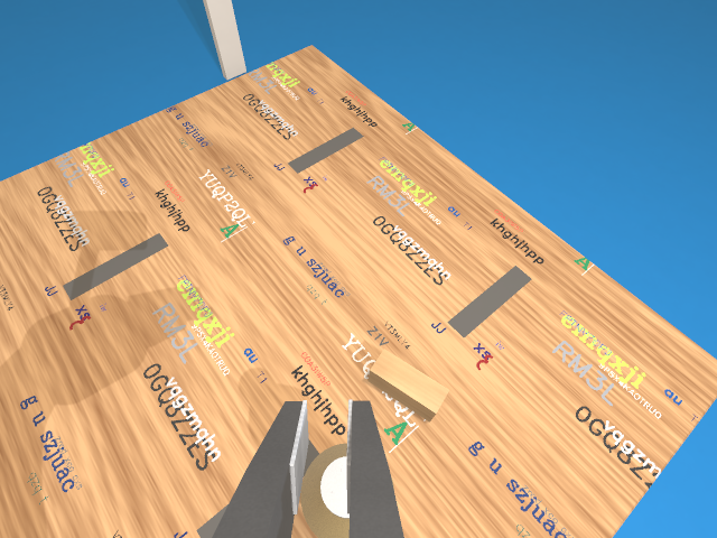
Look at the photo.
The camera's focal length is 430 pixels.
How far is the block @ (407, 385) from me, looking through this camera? about 397 millimeters
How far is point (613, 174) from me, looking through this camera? about 1801 millimeters
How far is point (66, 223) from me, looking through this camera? about 525 millimeters
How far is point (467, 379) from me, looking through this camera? about 437 millimeters
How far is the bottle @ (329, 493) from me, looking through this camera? about 232 millimeters
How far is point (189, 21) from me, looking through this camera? about 2312 millimeters
